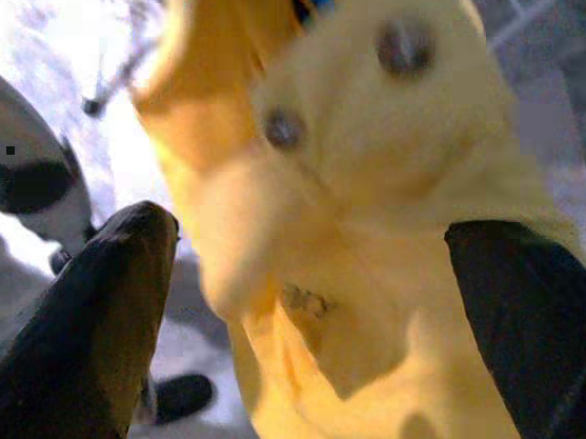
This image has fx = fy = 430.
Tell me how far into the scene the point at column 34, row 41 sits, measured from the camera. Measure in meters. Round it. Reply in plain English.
0.92 meters, roughly.

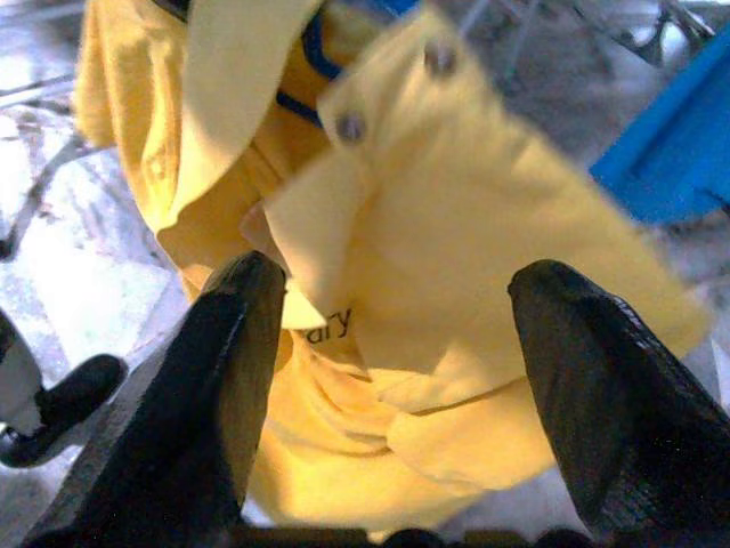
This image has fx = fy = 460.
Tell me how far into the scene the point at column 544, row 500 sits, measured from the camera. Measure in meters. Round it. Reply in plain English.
0.76 meters, roughly.

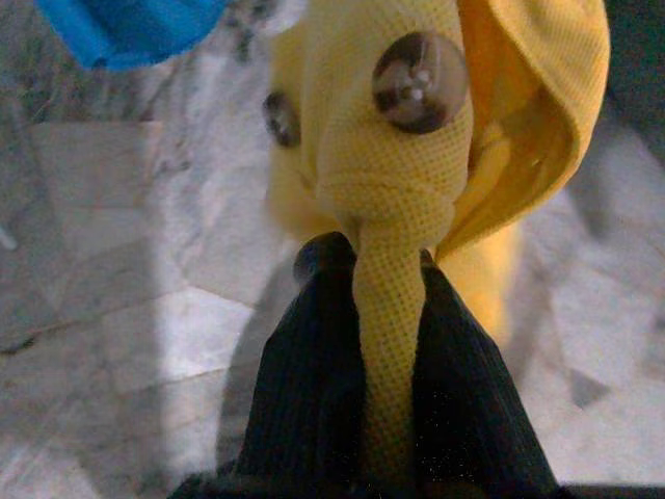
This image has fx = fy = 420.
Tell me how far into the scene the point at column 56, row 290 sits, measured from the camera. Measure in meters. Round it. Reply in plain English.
0.80 meters, roughly.

